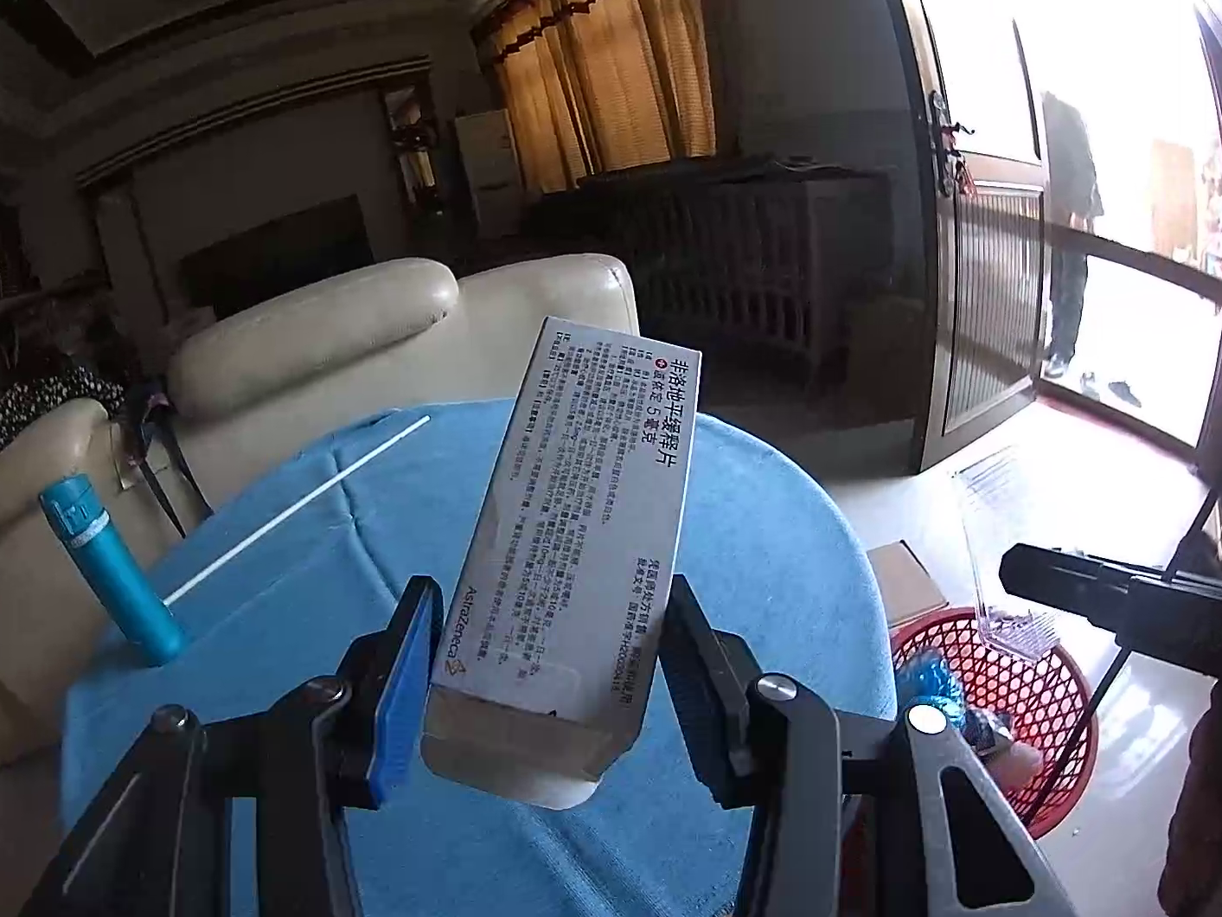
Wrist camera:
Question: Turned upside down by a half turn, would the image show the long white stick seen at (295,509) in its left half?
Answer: no

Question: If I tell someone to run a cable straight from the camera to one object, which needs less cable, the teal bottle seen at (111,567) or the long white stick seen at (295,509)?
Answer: the teal bottle

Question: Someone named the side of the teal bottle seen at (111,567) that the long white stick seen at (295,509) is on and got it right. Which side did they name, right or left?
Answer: right

